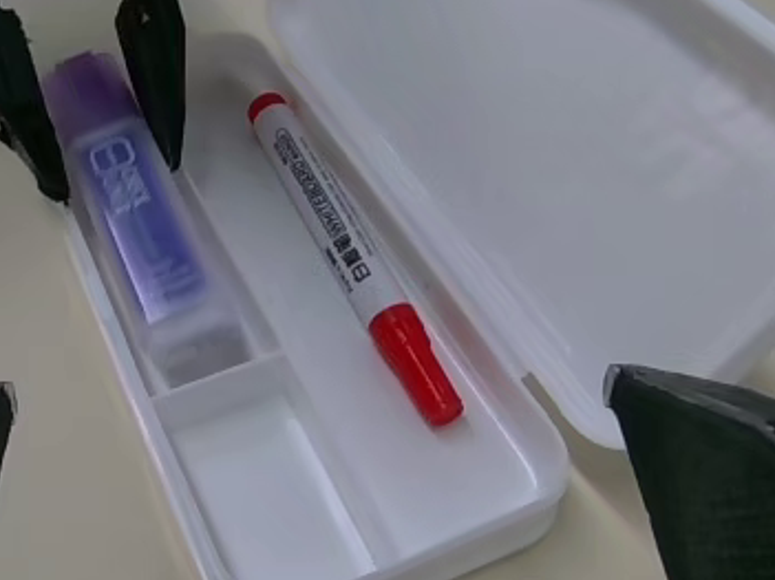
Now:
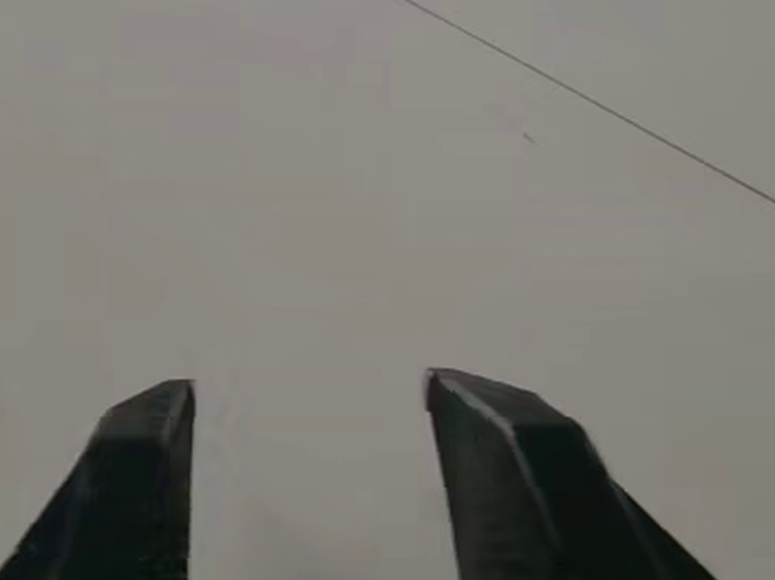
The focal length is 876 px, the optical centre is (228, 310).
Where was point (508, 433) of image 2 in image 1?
on the gripper
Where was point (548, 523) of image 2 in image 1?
on the gripper
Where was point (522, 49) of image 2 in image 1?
out of view
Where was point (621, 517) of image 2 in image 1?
on the gripper
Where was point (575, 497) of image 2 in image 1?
on the gripper
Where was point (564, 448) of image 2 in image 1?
on the gripper
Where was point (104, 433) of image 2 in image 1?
on the gripper
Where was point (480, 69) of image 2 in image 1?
out of view
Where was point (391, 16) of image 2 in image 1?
out of view
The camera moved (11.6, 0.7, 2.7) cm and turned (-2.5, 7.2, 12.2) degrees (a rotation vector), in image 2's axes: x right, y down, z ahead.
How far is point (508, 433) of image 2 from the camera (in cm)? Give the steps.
In image 1: it moves with the camera, so can't triangulate
Depth ~ 7.5 cm
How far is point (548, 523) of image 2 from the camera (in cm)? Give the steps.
In image 1: it moves with the camera, so can't triangulate
Depth ~ 6.6 cm
